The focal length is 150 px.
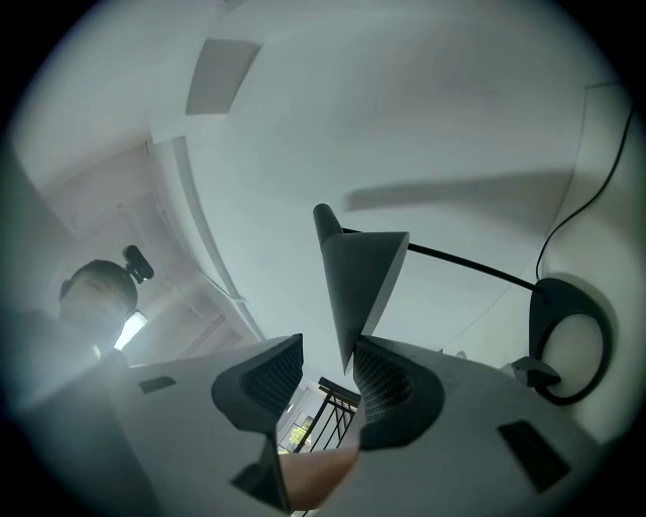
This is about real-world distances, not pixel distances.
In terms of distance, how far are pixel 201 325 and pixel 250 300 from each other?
1.894 metres

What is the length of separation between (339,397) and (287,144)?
2.707 meters

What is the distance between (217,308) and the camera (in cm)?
218.3

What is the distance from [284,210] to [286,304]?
1.748 feet

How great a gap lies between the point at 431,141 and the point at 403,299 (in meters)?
0.368

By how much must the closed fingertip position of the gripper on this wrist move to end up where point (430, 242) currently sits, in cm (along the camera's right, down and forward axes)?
(21.9, -8.5, 16.5)

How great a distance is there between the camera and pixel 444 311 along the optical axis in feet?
1.108

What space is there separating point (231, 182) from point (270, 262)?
0.335 m

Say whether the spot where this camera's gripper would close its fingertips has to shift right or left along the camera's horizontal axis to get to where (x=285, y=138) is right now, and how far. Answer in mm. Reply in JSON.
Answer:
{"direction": "left", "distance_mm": 85}

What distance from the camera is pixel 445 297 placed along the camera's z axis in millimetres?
315

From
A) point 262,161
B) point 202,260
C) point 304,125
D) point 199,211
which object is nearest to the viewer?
point 304,125

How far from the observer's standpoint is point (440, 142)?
0.555 ft

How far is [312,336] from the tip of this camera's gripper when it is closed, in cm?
89.7

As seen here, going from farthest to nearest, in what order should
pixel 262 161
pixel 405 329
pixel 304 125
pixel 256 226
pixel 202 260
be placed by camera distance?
pixel 202 260 > pixel 256 226 > pixel 405 329 > pixel 262 161 > pixel 304 125

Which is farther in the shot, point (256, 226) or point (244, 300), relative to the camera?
point (244, 300)

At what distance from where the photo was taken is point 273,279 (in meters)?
0.675

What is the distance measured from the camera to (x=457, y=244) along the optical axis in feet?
0.797

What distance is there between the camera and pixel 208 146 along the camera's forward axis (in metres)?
0.396

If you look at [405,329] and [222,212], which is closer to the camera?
[405,329]

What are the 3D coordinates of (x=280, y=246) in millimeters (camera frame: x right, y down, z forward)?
(-159, -40, 510)

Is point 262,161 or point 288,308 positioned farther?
point 288,308

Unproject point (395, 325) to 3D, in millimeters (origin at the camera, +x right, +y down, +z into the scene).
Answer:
(233, 227, 461)

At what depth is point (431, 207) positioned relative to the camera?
0.235m

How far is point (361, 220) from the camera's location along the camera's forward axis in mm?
319

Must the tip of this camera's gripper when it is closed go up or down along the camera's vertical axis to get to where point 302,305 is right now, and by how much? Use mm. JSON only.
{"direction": "down", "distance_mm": 167}

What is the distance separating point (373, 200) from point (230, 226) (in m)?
0.615

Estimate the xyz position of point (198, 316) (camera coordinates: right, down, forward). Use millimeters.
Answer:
(-2027, 922, 1895)
